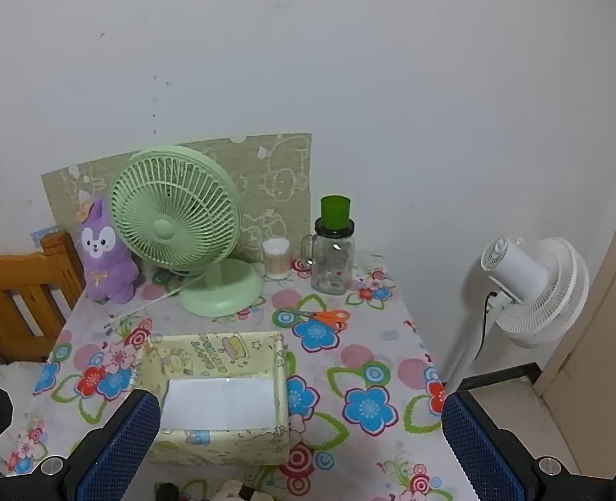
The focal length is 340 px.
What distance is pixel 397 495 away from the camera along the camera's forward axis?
0.324 m

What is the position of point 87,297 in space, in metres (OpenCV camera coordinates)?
(-0.506, 0.093, 0.654)

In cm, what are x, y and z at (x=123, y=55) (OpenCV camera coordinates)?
(-33.7, -38.0, 49.2)

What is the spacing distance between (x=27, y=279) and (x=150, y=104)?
546 millimetres

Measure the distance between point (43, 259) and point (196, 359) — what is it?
0.527 m

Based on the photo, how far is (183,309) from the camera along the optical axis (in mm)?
626

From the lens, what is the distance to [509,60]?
568 millimetres

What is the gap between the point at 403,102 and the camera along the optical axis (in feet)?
2.033

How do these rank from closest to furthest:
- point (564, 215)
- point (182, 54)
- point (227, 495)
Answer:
point (227, 495), point (182, 54), point (564, 215)

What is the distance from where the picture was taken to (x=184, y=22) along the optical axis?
0.484 m

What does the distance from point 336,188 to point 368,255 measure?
0.180 metres

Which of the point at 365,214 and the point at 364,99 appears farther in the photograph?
the point at 365,214

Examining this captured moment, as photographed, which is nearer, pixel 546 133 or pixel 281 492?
pixel 281 492

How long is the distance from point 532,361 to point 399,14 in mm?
1454

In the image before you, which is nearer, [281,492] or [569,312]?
[281,492]

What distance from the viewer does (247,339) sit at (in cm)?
44.0

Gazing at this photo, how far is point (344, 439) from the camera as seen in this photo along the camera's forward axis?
0.399 meters

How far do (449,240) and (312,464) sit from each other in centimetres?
64.2

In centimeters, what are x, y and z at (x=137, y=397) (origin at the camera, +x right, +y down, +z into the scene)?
(-5.5, 4.6, 9.1)

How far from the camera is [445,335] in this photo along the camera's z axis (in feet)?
3.284

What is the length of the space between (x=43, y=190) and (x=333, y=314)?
69.8cm

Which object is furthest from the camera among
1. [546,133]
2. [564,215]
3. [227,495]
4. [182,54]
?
[564,215]

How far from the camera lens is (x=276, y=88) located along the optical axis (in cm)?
58.3
